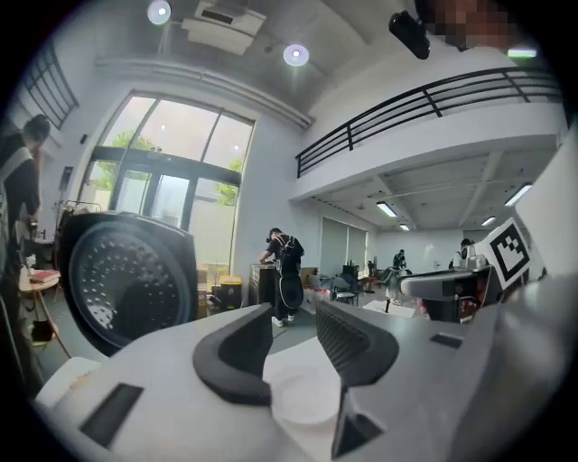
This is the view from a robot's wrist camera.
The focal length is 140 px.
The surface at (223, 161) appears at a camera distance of 2.61 m.
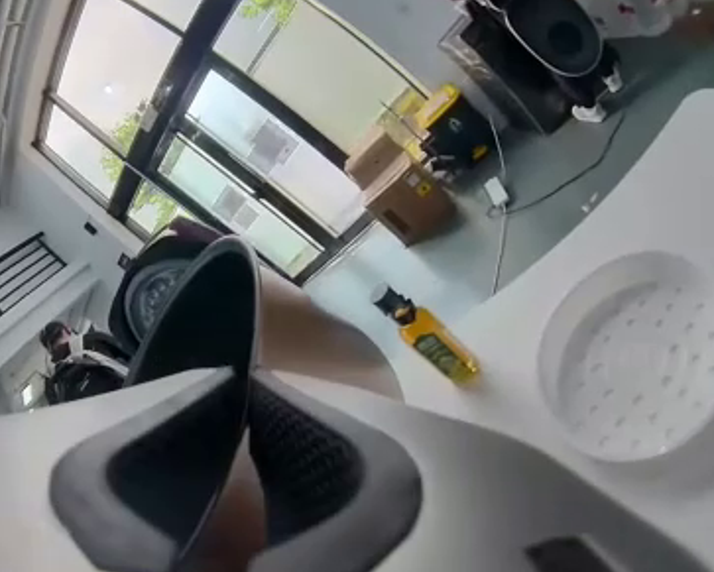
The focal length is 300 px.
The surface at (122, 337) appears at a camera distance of 0.33 m.
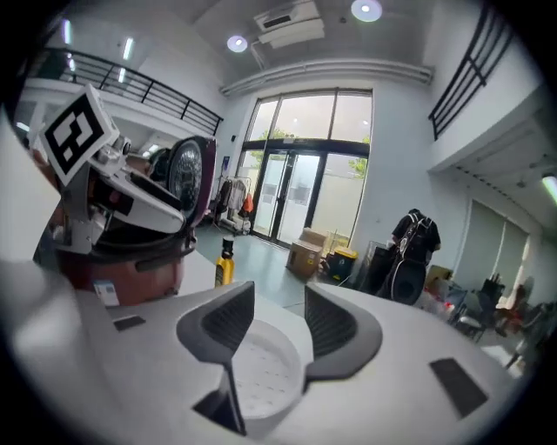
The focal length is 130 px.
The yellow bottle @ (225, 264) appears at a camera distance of 0.35 m.
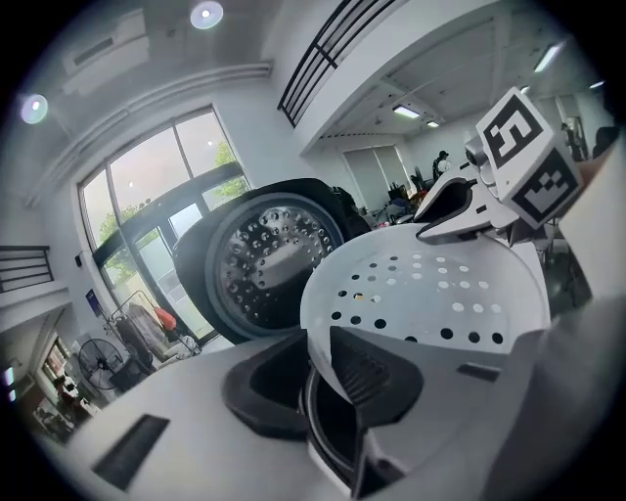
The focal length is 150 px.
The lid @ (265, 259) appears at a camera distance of 0.20 m.
